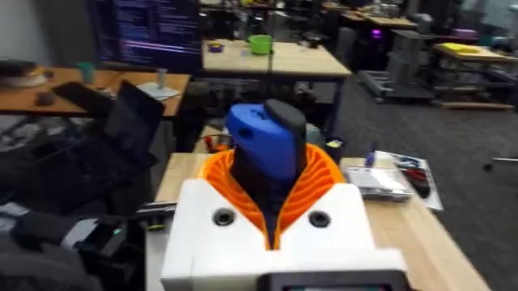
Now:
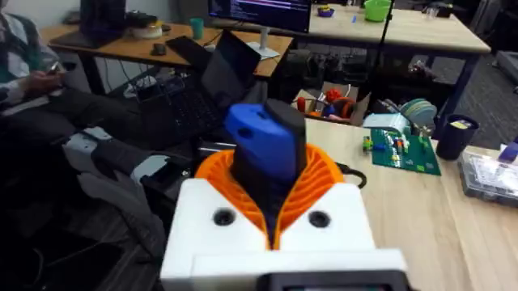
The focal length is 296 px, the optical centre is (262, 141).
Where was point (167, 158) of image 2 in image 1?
[96, 220]
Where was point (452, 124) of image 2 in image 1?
[328, 144]
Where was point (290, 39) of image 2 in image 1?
[187, 76]
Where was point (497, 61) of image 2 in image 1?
[359, 78]
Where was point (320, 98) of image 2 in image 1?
[224, 131]
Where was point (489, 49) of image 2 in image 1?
[350, 73]
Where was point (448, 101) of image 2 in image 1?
[330, 118]
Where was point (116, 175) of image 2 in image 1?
[43, 247]
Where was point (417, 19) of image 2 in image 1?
[294, 51]
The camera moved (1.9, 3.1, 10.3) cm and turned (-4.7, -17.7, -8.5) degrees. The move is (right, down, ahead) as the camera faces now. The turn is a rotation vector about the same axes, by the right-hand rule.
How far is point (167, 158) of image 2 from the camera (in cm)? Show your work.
Same point in image 1: (96, 220)
Lens distortion: small
Without the rotation = (96, 220) rotated by (4.7, 17.7, 8.5) degrees = (196, 171)
Disparity in x = 196 − 167 = 29 px
Pixels from centre = 196 − 262 = -66 px
Depth = (focal length × move right − pixels from centre × move ahead) / disparity = (296 × 1.9 − (-66) × 10.3) / 29 = (562.4 − (-679.8)) / 29 = 1242.2 / 29 = 42.8 cm
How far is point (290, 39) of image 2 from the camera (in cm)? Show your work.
Same point in image 1: (187, 76)
Lens distortion: small
Without the rotation = (187, 76) rotated by (4.7, 17.7, 8.5) degrees = (291, 48)
Disparity in y = 48 − 39 = 9 px, too small to triangulate
Depth by eye ≈ 190.1 cm
